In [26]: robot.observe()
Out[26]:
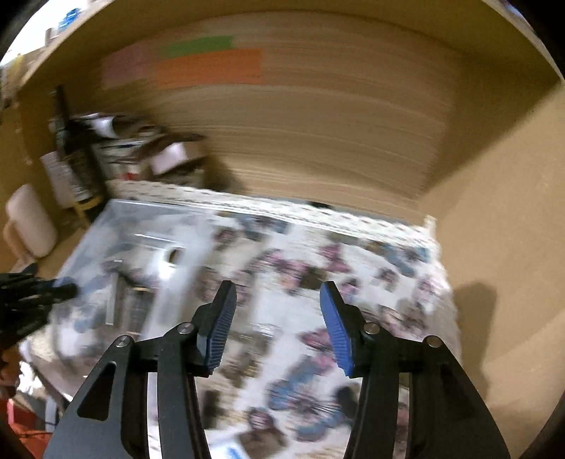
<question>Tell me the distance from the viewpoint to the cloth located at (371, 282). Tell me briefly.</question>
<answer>Somewhere near 10.7 inches.</answer>
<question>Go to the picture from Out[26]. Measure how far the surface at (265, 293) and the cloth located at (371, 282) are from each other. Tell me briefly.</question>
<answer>Around 5.7 inches, point to point.</answer>
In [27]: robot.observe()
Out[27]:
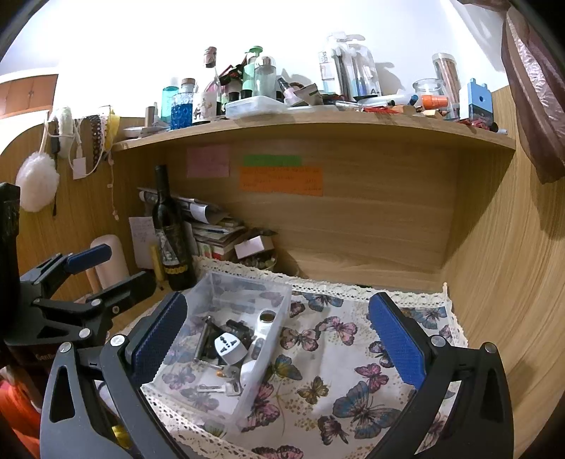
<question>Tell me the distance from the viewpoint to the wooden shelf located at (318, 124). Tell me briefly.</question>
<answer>Looks like 9.6 inches.</answer>
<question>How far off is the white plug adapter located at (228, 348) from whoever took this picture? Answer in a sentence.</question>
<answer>Its depth is about 10.5 inches.</answer>
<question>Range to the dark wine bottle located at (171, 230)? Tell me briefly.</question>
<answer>16.9 inches from the camera.</answer>
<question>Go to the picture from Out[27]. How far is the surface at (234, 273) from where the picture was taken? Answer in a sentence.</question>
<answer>It's 19.2 inches away.</answer>
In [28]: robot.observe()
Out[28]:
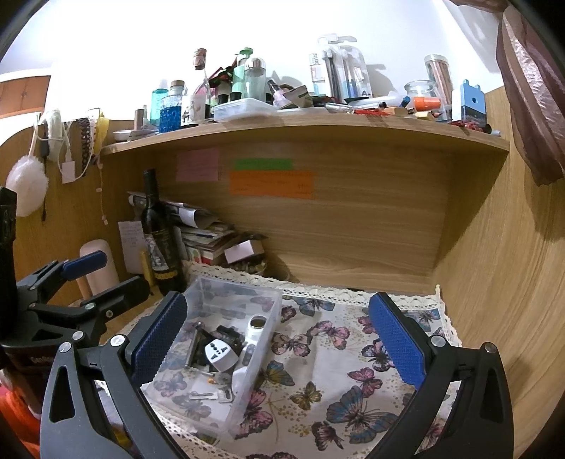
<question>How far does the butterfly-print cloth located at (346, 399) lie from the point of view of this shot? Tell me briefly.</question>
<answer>8.8 inches from the camera.</answer>
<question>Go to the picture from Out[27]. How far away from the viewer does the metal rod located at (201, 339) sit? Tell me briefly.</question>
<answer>Approximately 12.2 inches.</answer>
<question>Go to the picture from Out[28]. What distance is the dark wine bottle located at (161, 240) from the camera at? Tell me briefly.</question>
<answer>16.4 inches.</answer>
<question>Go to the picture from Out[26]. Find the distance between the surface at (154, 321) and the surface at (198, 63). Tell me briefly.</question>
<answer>Roughly 15.4 inches.</answer>
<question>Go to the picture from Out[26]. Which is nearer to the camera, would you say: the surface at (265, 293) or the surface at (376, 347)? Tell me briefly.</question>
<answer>Should be the surface at (376, 347).</answer>
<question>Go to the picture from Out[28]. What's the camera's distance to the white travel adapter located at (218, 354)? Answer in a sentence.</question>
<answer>The camera is 10.2 inches from the white travel adapter located at (218, 354).</answer>
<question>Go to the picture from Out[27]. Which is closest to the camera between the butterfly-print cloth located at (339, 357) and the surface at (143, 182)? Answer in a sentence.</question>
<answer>I'd say the butterfly-print cloth located at (339, 357).</answer>
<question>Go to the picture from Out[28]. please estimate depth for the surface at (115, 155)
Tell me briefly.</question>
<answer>Close to 16.3 inches.</answer>
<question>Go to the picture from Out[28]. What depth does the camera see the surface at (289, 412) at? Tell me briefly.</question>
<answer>Depth: 8.3 inches.</answer>
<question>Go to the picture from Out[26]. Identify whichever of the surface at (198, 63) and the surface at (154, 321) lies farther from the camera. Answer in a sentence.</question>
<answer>That's the surface at (198, 63).</answer>
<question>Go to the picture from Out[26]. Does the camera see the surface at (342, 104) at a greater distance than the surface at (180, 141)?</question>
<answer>no</answer>
